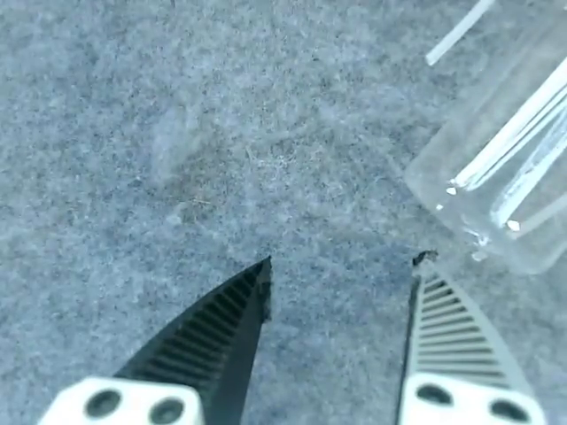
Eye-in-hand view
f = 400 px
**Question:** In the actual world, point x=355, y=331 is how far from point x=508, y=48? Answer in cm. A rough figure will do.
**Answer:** 10cm

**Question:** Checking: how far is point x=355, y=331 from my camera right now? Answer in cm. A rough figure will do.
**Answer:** 13cm

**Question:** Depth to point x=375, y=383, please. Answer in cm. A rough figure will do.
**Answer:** 13cm

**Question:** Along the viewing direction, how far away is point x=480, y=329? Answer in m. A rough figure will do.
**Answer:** 0.09m

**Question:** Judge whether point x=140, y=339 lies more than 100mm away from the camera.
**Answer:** yes

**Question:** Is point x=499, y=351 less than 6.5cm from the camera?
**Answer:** no

